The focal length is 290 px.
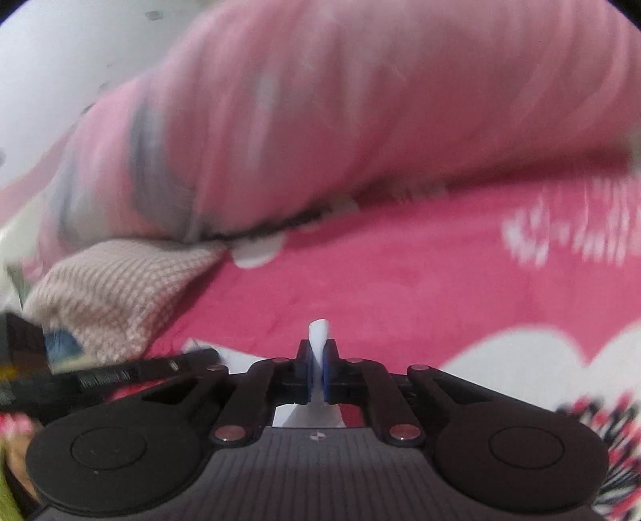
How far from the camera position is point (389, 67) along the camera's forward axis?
178 millimetres

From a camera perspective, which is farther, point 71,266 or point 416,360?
point 71,266

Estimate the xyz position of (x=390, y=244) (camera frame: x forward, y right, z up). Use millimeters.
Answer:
(259, 64, 27)

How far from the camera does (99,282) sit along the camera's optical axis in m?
0.30

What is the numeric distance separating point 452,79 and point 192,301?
1.209 feet

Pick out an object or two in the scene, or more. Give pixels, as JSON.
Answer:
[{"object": "white garment", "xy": [318, 332]}]

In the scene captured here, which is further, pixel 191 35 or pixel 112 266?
pixel 112 266

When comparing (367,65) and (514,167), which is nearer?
(367,65)

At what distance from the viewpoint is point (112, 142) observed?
0.30m

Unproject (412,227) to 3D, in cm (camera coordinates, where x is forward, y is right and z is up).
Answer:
(26.0, 8.5, 4.4)

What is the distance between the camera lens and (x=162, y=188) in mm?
324

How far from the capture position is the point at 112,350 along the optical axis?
0.976ft

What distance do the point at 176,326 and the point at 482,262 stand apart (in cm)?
33.0

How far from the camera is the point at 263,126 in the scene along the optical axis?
0.23 metres

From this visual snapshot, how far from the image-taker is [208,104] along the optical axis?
237 mm

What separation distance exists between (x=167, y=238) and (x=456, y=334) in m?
0.40

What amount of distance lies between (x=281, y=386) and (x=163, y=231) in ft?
1.25

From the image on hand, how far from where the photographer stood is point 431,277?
0.700 feet
